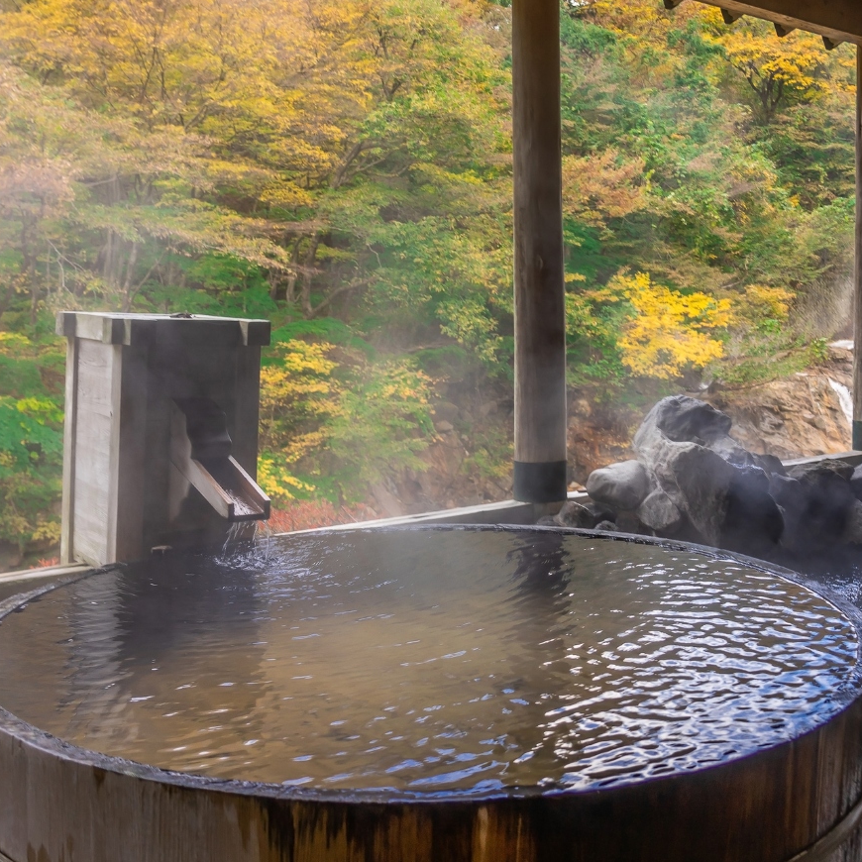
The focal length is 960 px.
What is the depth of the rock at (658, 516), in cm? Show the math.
Edges: (644, 499), (681, 530)
True size ≈ 23.2 cm
Size in pixels = √((681 − 644)² + (530 − 499)²) = 48 px
Distance from the camera = focal length × true size ÷ size in pixels = 960 × 23.2 ÷ 48 = 464.0 cm
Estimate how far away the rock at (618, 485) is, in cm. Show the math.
Edges: (585, 485), (650, 485)
True size ≈ 31.8 cm
Size in pixels = 650 − 585 = 65 px
Distance from the camera = focal length × true size ÷ size in pixels = 960 × 31.8 ÷ 65 = 469.7 cm
